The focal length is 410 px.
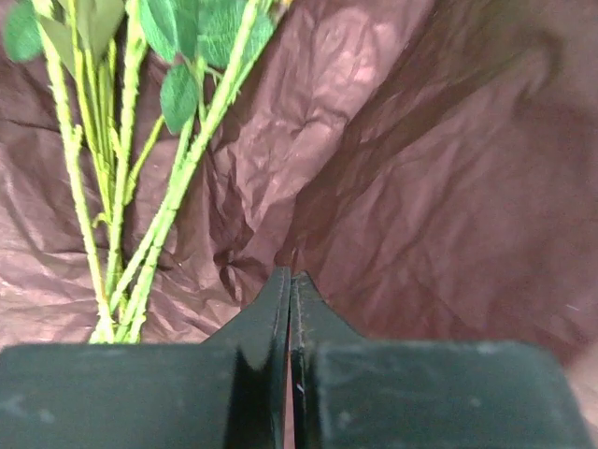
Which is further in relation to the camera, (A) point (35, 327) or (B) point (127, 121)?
(A) point (35, 327)

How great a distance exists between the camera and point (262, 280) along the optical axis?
0.238m

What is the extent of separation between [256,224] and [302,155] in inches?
1.85

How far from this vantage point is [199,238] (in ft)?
0.756

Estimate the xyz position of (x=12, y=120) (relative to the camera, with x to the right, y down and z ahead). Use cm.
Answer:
(-15.2, -5.5, 21.2)

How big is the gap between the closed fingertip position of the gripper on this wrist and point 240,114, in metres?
0.113

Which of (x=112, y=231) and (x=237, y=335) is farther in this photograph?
(x=112, y=231)

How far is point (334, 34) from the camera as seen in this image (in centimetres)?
22.1

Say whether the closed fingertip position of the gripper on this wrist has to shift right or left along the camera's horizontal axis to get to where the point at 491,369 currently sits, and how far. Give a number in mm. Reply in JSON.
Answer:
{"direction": "right", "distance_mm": 19}

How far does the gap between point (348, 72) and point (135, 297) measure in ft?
0.563

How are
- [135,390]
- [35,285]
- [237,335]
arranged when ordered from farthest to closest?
1. [35,285]
2. [237,335]
3. [135,390]

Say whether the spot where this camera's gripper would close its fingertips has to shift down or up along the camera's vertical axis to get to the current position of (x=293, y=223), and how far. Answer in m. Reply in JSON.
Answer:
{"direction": "up", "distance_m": 0.021}

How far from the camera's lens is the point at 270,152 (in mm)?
228

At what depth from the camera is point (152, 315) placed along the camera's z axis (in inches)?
9.28

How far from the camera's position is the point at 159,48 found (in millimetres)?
178

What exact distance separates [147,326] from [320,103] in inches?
6.44

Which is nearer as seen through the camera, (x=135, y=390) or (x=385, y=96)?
(x=135, y=390)

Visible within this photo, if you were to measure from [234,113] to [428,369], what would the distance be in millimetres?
209

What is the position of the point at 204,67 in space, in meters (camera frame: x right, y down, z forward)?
(-0.046, -0.076, 0.196)

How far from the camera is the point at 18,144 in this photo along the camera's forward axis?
21.1 centimetres

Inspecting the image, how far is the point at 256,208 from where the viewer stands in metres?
0.233

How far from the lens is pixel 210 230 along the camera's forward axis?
23.1 cm

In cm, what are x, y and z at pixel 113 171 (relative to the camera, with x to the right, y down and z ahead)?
(-9.9, -2.8, 21.4)

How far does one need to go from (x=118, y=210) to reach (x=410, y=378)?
21.1cm

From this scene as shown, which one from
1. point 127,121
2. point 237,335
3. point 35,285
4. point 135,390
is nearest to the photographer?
point 135,390

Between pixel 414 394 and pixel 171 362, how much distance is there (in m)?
0.019

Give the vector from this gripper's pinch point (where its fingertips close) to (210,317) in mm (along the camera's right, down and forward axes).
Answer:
(-49, 36, 92)
